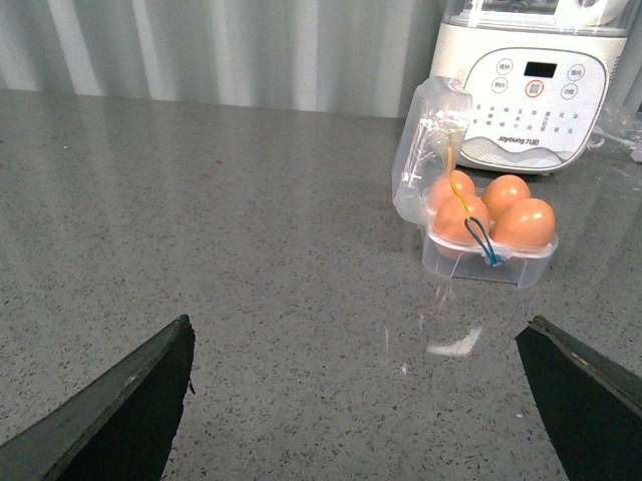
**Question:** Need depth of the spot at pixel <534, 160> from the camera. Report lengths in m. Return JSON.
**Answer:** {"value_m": 0.486}

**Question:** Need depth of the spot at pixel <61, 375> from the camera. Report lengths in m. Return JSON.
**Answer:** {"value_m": 0.231}

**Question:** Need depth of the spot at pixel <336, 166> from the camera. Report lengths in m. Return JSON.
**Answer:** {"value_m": 0.525}

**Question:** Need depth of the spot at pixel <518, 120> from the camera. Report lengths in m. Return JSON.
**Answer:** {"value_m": 0.465}

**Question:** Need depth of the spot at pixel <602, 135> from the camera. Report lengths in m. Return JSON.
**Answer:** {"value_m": 0.645}

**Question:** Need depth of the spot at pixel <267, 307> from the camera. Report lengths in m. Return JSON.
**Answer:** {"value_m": 0.288}

